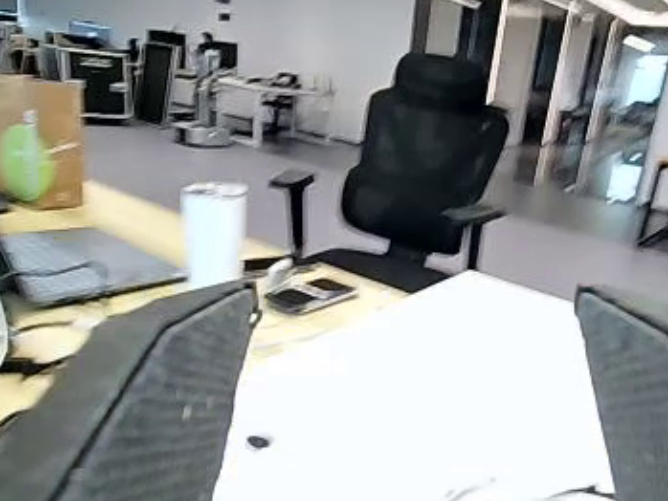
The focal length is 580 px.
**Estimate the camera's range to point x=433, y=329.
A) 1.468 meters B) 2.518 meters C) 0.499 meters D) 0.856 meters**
D) 0.856 meters

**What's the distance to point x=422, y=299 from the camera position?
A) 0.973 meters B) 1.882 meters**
A) 0.973 meters

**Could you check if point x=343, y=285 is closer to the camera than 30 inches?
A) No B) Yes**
A) No

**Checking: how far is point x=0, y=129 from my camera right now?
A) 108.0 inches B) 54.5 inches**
B) 54.5 inches

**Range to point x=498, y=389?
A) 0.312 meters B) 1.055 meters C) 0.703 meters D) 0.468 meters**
C) 0.703 meters

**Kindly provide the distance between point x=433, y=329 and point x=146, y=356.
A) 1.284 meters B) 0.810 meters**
B) 0.810 meters

